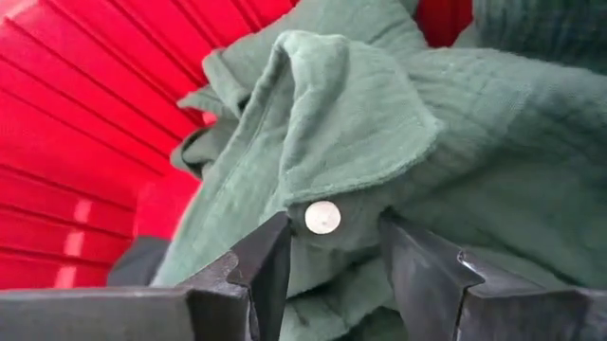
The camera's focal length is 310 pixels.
**Question:** One statement says the cloth @ (451, 135) is right of the image centre; another says it is left. Which should be accepted, the second or the first?
**Answer:** The first

**Question:** If we cropped this photo down to only its right half, would the part of the cloth @ (451, 135) still be in it?
**Answer:** Yes

